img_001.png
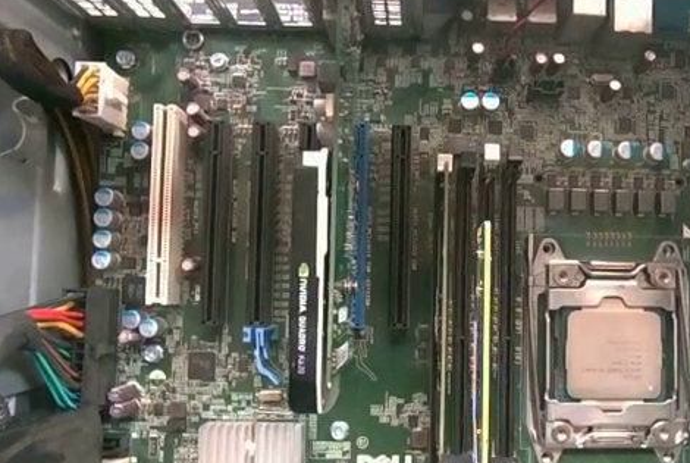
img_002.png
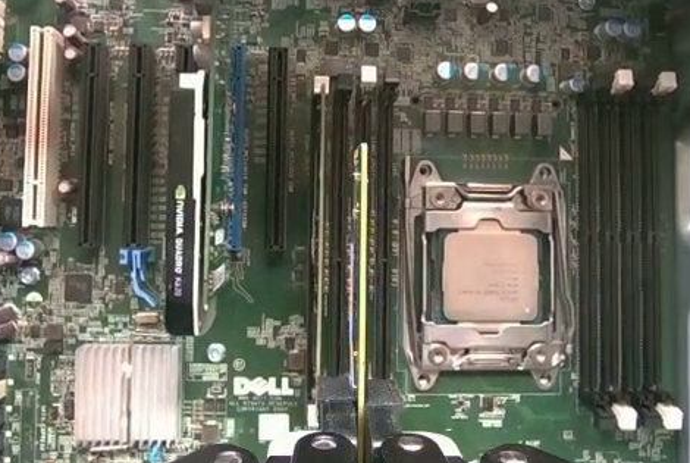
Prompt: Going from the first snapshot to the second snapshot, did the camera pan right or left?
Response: right

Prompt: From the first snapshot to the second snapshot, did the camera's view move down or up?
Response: down

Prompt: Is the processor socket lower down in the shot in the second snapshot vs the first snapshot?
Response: no

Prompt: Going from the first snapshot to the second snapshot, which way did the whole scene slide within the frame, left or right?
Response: left

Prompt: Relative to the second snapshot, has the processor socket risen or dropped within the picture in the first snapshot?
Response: dropped

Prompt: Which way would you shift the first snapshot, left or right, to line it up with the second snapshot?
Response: left

